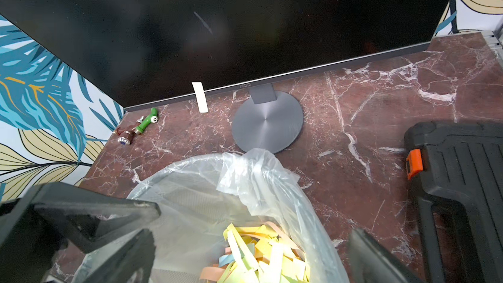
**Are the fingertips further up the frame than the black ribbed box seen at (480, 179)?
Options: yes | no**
no

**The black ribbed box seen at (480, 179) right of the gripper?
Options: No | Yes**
Yes

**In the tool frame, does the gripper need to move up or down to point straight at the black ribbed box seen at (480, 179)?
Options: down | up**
down

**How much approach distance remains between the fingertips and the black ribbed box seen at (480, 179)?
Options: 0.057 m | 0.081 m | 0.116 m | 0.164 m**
0.164 m

